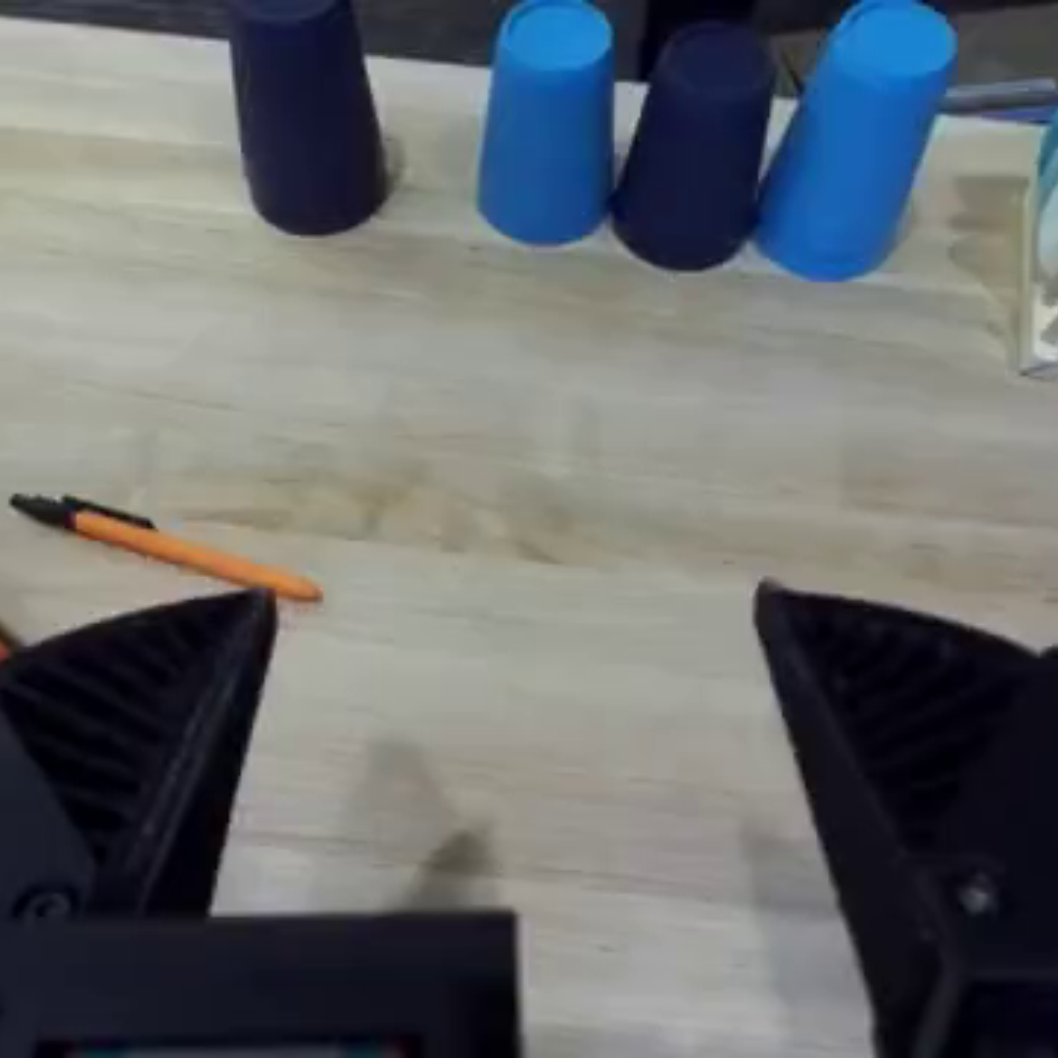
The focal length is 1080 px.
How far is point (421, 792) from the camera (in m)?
0.435
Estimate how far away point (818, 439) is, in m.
0.517
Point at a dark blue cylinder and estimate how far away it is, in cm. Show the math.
Location: (695, 163)
Opposite edges: (640, 126), (760, 164)
Apparent span = √((760 - 640)² + (164 - 126)²) = 126 px
Actual span ≈ 6.0 cm
Distance = focal length · actual span / apparent span = 1080 · 6.0 / 126 = 51.4 cm
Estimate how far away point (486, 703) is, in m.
0.452
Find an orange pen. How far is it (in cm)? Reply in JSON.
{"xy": [66, 512], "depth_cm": 47.9}
